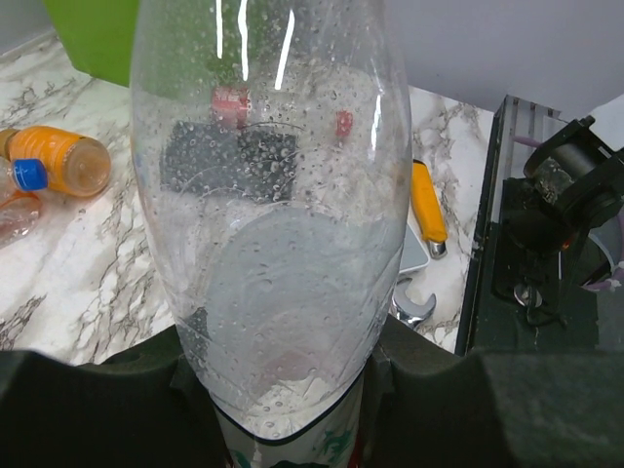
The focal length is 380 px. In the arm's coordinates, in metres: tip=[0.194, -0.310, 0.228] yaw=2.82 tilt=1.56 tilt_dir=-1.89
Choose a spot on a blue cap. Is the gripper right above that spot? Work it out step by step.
Blue cap: pixel (29, 173)
Spot straight below the gripper: (280, 424)
Error right in the picture ≈ -0.249 m
Error up in the picture ≈ 0.192 m
Picture right, in the arm's axes = (cos(yaw), sin(yaw)) = (cos(2.82), sin(2.82)) = (-0.949, 0.316)
Picture up, in the arm's axes = (-sin(yaw), cos(yaw)) = (-0.316, -0.949)
Move = error right × picture right + error up × picture up = -0.249 × (-0.949, 0.316) + 0.192 × (-0.316, -0.949) = (0.176, -0.261) m
New position = tip + move = (0.194, -0.310) + (0.176, -0.261) = (0.370, -0.571) m
Length of the move = √(0.176² + (-0.261)²) = 0.315 m
Lined up (within 0.02 m)? 0.315 ≥ 0.02, so no
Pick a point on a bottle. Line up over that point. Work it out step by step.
Bottle: pixel (76, 161)
Spot straight below the gripper: (280, 424)
Error right in the picture ≈ -0.225 m
Error up in the picture ≈ 0.226 m
Picture right, in the arm's axes = (cos(yaw), sin(yaw)) = (cos(2.82), sin(2.82)) = (-0.949, 0.316)
Picture up, in the arm's axes = (-sin(yaw), cos(yaw)) = (-0.316, -0.949)
Move = error right × picture right + error up × picture up = -0.225 × (-0.949, 0.316) + 0.226 × (-0.316, -0.949) = (0.142, -0.286) m
New position = tip + move = (0.194, -0.310) + (0.142, -0.286) = (0.336, -0.596) m
Length of the move = √(0.142² + (-0.286)²) = 0.319 m
Already lined up (within 0.02 m)? 0.319 ≥ 0.02, so no
